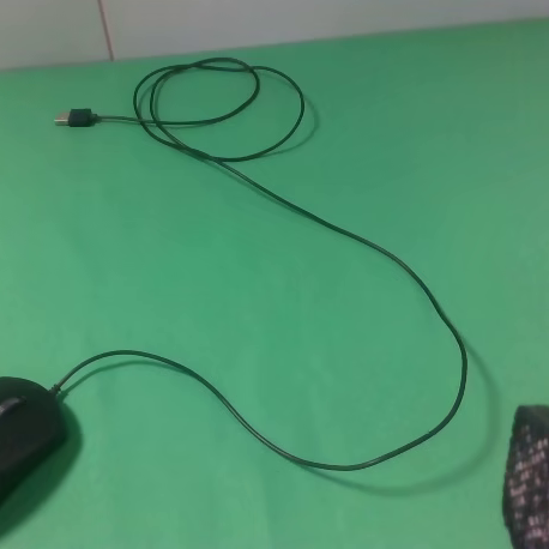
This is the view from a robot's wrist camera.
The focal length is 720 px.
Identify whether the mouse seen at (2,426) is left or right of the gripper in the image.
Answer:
left
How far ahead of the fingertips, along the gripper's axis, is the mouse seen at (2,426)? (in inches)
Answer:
9
